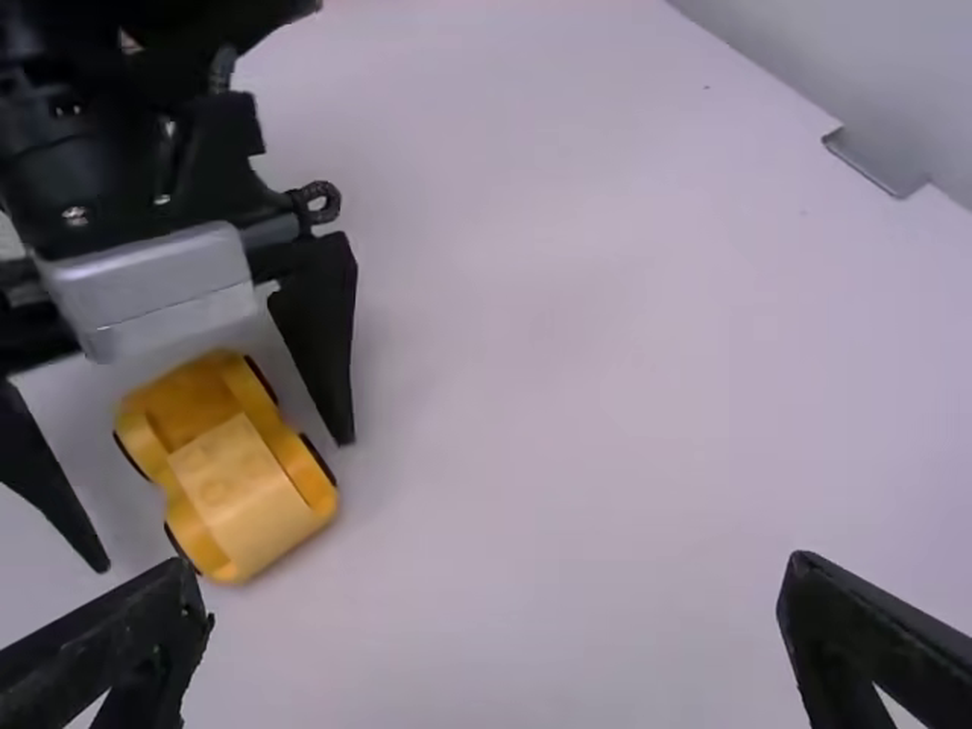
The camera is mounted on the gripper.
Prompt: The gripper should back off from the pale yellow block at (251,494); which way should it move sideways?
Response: right

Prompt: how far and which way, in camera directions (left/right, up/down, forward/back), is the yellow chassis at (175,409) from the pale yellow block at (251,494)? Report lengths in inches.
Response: left 1.6 in, up 1.1 in, forward 1.1 in

